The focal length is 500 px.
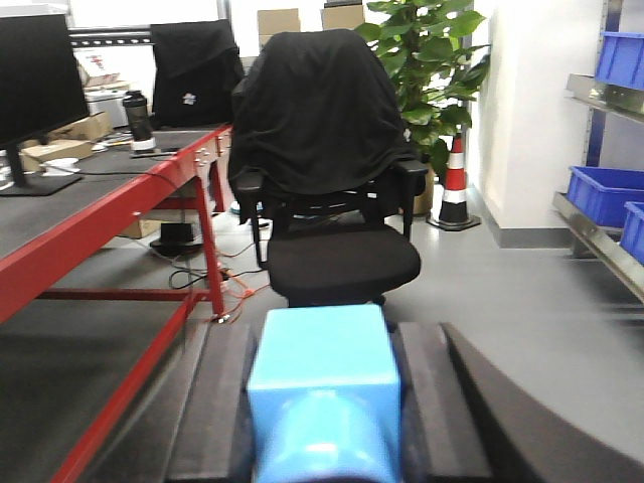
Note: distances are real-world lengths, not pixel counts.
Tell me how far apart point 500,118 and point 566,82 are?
349 millimetres

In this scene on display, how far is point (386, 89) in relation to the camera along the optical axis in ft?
5.836

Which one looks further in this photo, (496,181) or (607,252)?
(496,181)

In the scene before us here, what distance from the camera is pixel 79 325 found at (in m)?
2.134

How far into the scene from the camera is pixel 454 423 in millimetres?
81

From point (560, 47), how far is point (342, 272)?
142.9 cm

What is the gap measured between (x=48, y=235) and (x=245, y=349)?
115.6 cm

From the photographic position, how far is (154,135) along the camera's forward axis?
2.053m

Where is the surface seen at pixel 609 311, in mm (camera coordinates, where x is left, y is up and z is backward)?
(-1121, -337, -1961)

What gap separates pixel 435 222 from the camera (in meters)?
2.813

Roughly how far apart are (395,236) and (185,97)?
109.4 centimetres

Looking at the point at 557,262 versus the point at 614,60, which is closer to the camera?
the point at 614,60

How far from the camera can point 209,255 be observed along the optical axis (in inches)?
77.70

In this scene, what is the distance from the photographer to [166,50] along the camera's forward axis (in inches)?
77.83

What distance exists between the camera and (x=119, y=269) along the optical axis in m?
2.590

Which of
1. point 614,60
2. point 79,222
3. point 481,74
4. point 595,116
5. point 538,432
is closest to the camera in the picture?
point 538,432

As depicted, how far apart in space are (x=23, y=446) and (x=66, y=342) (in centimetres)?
53.9

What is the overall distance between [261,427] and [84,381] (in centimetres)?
196.9

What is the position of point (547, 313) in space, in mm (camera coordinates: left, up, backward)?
(-892, -349, -1981)

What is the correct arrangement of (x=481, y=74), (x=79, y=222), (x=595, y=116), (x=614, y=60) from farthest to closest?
(x=481, y=74), (x=595, y=116), (x=614, y=60), (x=79, y=222)

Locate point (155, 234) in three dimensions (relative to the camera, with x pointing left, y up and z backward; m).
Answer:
(0.983, -0.059, -2.957)

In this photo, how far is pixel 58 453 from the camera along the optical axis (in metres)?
1.508

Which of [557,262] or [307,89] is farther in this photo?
[557,262]
